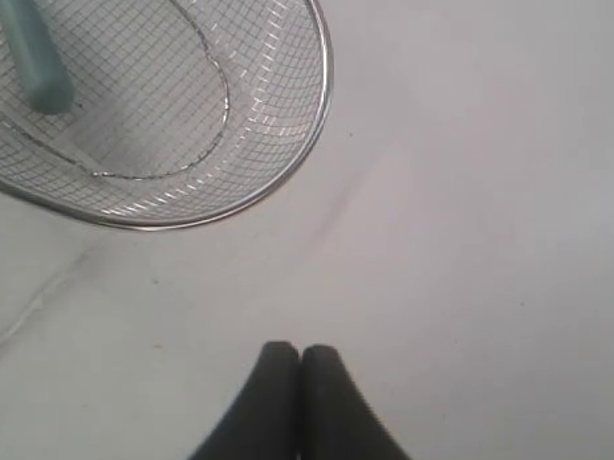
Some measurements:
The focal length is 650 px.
How far is the basket at pixel <316, 94> from me, looking through this camera? Report lengths in inches. Round it. Spell it out.
Answer:
fourteen inches
Report the depth value at pixel <425, 263>. Report lengths in inches. Round it. Spell it out.
Answer:
sixteen inches
Which one is closer up, pixel <118, 448> or pixel <368, 312>?
Answer:
pixel <118, 448>
From where this photo was taken, how far away is pixel <568, 47>? Report lengths in inches. Round it. Spell it out.
Answer:
nineteen inches
the camera and pixel <88, 415> less than 30 inches apart? (yes/no)
Answer:
yes
From the camera, how far is pixel <536, 389>? Report lengths in inches. Round it. Spell it out.
Answer:
sixteen inches
